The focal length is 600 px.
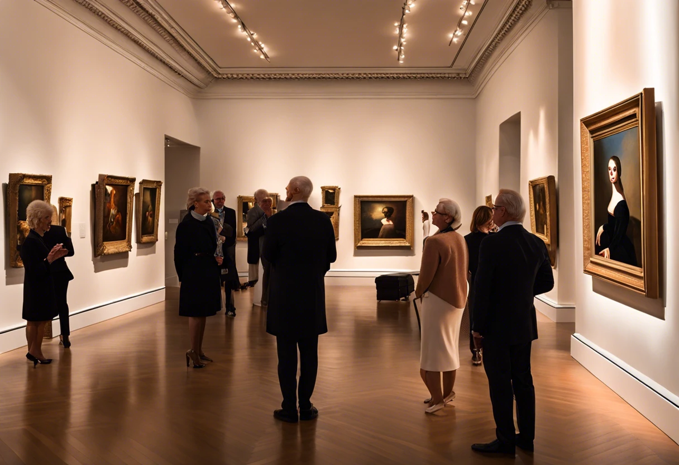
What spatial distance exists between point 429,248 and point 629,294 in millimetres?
2603

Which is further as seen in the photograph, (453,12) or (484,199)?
(484,199)

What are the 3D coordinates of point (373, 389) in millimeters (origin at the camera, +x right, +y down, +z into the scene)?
(410, 1876, 7184)

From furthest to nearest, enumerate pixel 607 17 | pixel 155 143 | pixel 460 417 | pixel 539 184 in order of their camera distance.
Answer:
pixel 155 143 → pixel 539 184 → pixel 607 17 → pixel 460 417

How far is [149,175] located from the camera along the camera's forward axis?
1495cm

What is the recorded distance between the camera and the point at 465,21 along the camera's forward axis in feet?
45.7

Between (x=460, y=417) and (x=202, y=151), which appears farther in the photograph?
(x=202, y=151)

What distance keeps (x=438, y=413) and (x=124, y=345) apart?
565cm

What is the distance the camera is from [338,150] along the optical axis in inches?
755

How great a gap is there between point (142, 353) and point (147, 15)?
7.54m

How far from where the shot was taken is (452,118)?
19.3 metres

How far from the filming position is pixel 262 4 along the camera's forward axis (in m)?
12.8

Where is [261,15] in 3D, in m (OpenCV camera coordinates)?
(-1.77, -4.88, 13.56)

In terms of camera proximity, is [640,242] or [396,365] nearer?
[640,242]

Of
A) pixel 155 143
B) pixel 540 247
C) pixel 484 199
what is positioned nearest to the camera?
pixel 540 247

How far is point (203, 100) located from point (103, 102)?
7.17 meters

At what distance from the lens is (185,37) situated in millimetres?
14797

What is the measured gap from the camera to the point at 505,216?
4.99 meters

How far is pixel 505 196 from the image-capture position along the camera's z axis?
4.98 metres

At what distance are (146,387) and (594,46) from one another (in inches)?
280

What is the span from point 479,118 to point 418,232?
4018mm

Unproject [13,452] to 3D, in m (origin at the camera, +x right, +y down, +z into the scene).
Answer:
(-2.79, 1.88, 5.15)

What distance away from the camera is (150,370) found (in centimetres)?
802
